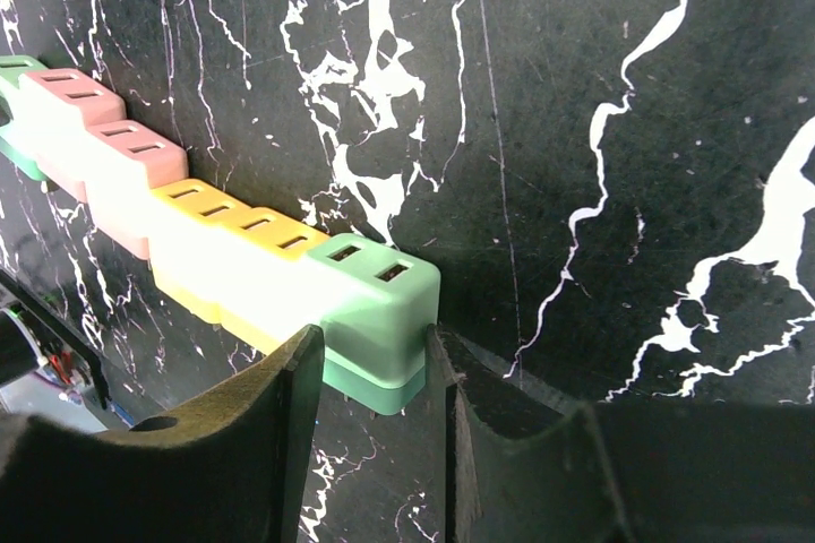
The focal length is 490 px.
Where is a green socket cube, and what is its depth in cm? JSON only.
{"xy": [374, 293], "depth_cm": 13.5}
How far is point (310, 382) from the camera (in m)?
0.13
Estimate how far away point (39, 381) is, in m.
0.53
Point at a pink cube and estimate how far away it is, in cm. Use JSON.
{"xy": [134, 161], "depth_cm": 18.3}
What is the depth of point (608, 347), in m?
0.13
